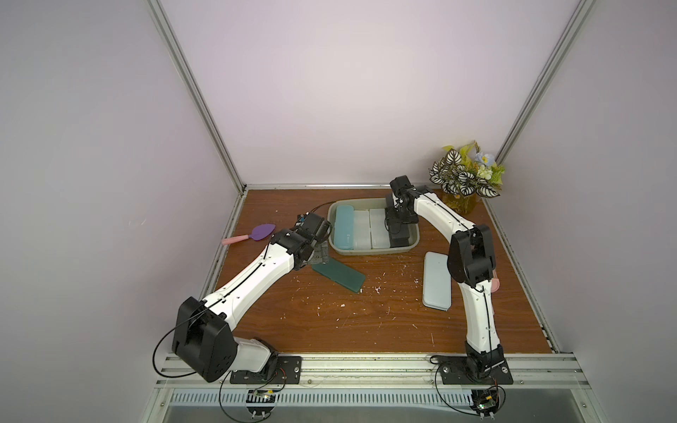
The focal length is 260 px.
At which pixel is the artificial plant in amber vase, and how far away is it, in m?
(464, 175), 0.889 m
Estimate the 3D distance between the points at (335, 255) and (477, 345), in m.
0.54
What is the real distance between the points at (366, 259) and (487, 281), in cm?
45.9
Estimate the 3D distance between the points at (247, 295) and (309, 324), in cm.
44.2
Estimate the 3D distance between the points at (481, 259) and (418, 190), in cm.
25.9
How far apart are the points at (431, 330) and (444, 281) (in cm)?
17.1
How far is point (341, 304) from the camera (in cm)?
88.0
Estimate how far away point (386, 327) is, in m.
0.83
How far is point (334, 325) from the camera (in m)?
0.84
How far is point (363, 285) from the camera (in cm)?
91.9
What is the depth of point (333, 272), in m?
0.93
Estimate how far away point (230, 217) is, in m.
1.19
